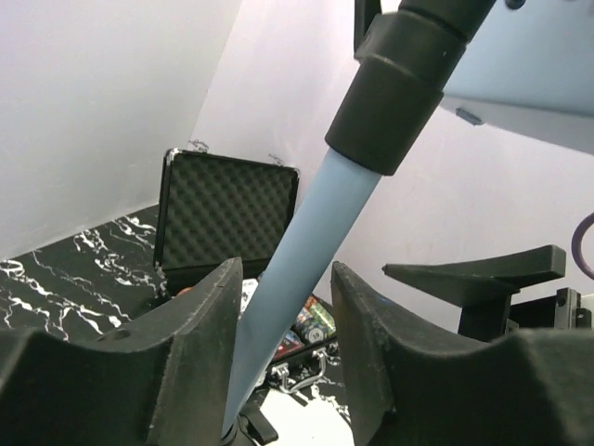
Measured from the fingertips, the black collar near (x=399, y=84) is 8.2cm away.
